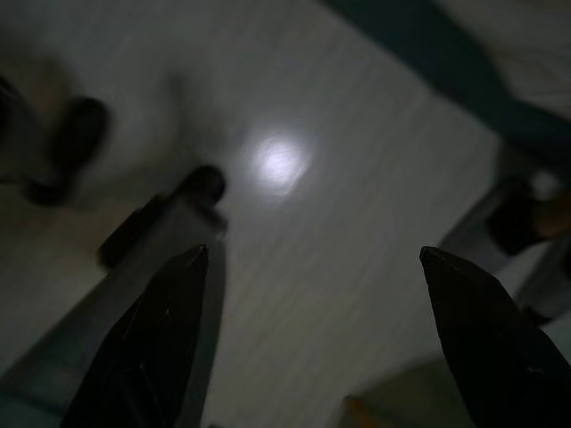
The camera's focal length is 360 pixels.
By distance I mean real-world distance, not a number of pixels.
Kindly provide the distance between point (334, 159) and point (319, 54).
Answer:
approximately 6.7 inches
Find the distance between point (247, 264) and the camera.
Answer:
approximately 25.8 inches
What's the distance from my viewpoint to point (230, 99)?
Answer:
approximately 22.8 inches
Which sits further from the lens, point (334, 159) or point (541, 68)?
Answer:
point (334, 159)
